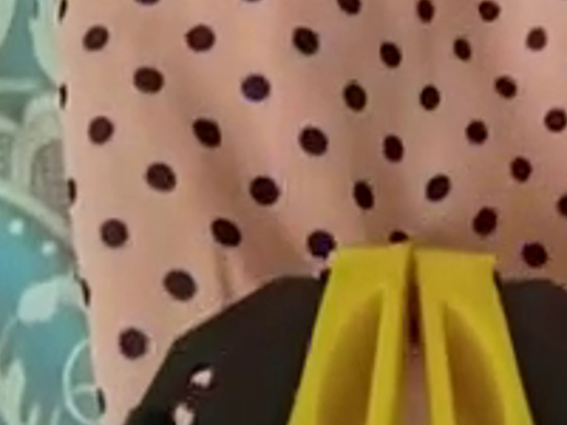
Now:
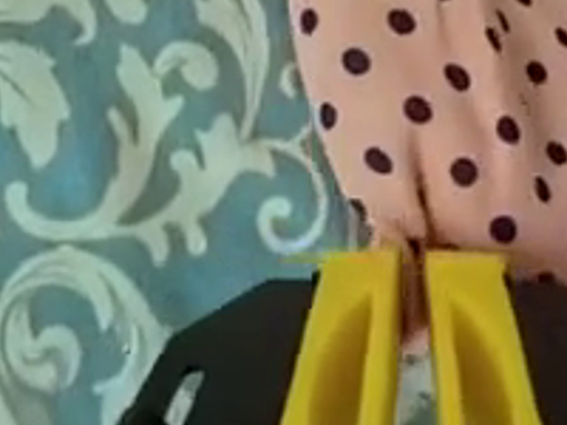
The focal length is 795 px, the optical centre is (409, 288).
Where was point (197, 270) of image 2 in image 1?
out of view
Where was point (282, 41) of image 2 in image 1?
out of view
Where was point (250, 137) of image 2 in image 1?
out of view
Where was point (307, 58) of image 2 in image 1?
out of view
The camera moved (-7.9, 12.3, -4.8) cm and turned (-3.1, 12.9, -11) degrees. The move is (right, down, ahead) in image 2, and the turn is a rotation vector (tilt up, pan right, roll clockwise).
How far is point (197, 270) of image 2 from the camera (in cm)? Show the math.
Same point in image 1: out of view, so can't triangulate
Depth ~ 19.9 cm
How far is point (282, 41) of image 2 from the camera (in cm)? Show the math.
Same point in image 1: out of view, so can't triangulate
Depth ~ 21.6 cm
